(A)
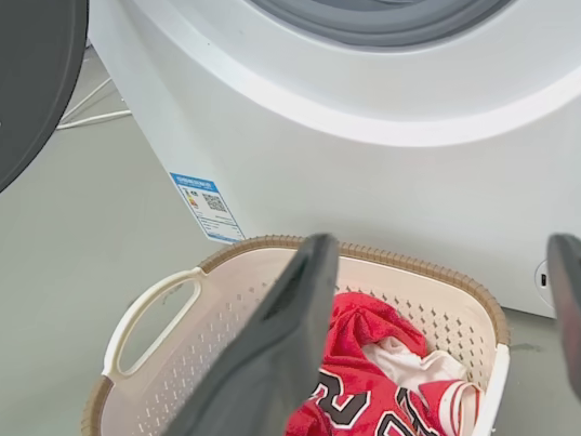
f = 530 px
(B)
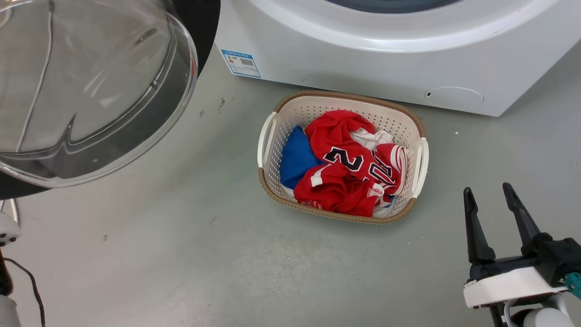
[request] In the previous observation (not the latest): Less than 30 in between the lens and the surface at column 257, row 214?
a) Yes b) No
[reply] a)
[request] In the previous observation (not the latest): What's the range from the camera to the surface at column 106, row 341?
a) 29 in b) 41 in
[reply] a)
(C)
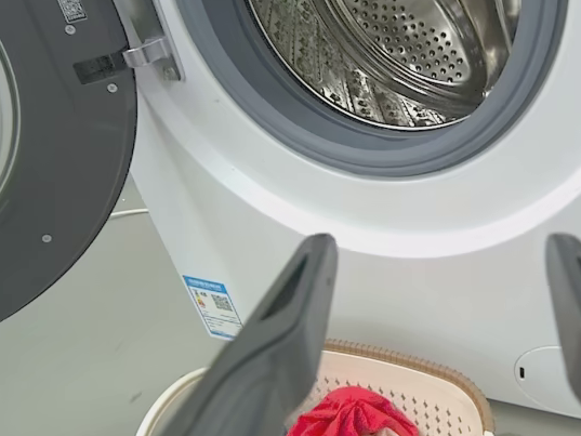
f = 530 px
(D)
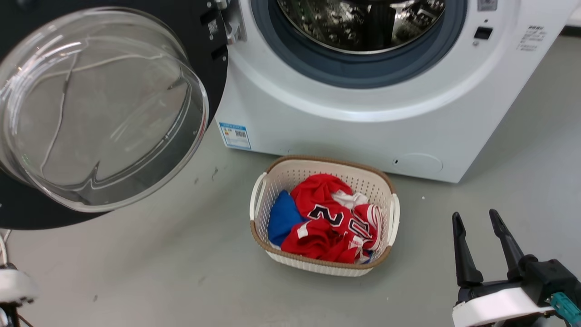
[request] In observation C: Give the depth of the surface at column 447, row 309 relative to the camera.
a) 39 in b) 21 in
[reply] b)
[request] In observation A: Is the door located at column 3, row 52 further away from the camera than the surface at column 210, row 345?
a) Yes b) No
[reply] b)
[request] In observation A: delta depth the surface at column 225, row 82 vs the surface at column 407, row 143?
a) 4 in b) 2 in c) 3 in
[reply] c)
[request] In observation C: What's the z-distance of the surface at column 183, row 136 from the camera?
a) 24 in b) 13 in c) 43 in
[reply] a)
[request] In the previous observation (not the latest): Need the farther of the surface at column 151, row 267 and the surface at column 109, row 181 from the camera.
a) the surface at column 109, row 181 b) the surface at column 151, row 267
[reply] b)
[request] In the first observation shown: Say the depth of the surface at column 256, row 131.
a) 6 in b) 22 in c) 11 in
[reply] b)
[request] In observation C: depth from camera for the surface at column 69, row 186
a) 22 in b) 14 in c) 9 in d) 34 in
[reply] a)
